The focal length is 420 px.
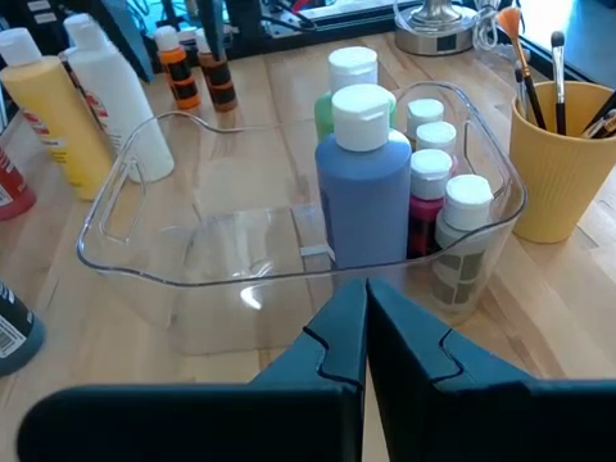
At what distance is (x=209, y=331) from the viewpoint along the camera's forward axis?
0.880 feet

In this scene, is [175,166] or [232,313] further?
[175,166]

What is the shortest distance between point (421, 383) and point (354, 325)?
0.019 m

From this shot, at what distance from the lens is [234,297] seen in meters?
0.235

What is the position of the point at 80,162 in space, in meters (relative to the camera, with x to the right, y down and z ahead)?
(-0.221, -0.067, 0.418)

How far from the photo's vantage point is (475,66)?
1.840 ft

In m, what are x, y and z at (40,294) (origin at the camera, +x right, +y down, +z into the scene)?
(-0.225, 0.054, 0.365)

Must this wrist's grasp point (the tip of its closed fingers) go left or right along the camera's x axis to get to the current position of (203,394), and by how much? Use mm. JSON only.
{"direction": "left", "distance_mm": 26}

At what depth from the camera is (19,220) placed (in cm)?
44.3

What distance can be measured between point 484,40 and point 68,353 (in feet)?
1.974

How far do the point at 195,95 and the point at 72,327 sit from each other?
13.97 inches

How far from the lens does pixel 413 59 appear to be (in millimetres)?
597

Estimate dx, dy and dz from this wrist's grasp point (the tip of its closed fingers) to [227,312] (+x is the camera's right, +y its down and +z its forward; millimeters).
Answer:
(-64, 30, 140)

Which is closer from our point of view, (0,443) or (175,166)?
(0,443)

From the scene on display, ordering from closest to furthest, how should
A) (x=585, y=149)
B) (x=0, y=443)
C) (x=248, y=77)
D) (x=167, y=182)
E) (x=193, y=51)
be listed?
(x=585, y=149), (x=0, y=443), (x=167, y=182), (x=248, y=77), (x=193, y=51)

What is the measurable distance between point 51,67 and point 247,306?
0.942 feet

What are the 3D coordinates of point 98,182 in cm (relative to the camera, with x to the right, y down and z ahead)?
(-21.3, -4.9, 43.8)

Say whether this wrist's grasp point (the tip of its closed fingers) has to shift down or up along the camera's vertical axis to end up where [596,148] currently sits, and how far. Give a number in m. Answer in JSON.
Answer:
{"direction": "up", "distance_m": 0.069}

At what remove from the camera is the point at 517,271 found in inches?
12.29

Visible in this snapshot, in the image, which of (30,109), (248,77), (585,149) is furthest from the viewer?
(248,77)

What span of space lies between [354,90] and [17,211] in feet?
1.336

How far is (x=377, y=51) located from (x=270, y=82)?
175 millimetres

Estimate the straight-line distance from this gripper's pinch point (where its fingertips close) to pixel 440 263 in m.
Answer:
0.141

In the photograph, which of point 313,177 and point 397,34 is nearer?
point 313,177

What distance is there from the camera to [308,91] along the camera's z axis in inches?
22.26

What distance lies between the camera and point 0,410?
293 millimetres

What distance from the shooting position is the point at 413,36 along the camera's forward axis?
23.41 inches
